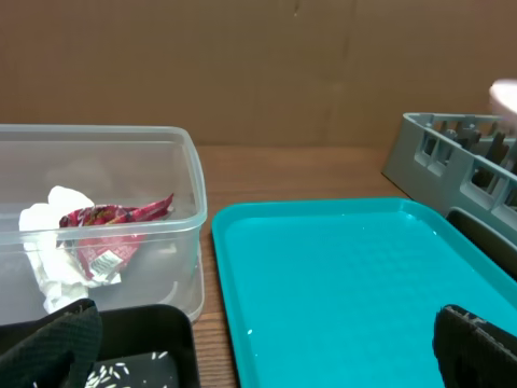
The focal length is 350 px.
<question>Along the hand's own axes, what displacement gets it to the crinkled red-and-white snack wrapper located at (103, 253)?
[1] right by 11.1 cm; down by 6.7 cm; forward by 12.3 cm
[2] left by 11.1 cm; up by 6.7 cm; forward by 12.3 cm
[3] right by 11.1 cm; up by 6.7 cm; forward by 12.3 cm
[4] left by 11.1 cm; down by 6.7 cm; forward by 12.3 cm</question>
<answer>4</answer>
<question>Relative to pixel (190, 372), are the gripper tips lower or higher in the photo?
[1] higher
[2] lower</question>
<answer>1</answer>
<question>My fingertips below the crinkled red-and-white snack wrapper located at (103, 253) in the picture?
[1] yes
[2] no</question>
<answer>1</answer>
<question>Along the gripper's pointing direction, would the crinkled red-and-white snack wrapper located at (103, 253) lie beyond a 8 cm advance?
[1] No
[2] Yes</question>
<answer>2</answer>
